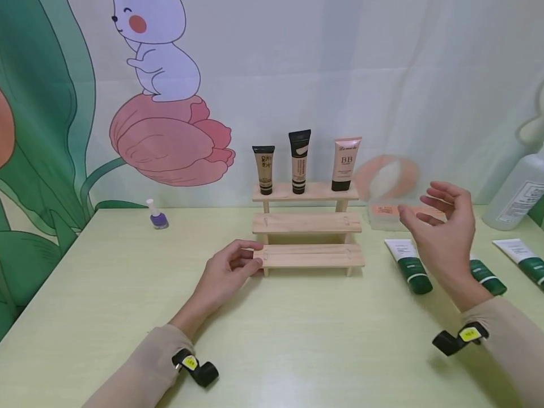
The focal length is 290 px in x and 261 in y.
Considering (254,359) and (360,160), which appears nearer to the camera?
(254,359)

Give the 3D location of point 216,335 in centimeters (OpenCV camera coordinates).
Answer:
(-8.6, 22.8, 45.7)

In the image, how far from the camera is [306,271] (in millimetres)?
545

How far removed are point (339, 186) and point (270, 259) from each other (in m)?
0.201

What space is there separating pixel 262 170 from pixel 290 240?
22.3 centimetres

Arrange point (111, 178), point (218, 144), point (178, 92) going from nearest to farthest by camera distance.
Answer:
1. point (178, 92)
2. point (218, 144)
3. point (111, 178)

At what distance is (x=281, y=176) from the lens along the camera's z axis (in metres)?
0.601

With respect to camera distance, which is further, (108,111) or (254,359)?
(108,111)

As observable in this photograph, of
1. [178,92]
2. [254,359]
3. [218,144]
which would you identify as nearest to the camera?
[254,359]

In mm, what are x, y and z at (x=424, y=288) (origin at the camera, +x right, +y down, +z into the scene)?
(261, 160, 500)

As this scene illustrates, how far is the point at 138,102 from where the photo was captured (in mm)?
513

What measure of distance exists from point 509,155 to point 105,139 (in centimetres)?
79.6

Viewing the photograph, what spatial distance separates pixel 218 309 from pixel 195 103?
0.396m

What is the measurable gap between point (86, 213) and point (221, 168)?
36.0 centimetres

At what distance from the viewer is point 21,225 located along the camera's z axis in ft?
1.707

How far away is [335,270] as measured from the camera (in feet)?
1.792

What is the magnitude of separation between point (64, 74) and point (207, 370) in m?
0.549

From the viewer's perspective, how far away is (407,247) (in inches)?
22.34

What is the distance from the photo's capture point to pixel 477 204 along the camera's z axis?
0.660 metres

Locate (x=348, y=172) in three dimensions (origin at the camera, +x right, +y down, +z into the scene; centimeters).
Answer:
(13.9, -6.3, 53.1)

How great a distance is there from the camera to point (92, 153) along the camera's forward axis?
1.957 ft

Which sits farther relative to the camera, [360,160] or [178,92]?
[360,160]

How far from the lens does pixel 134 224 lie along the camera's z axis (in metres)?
0.685
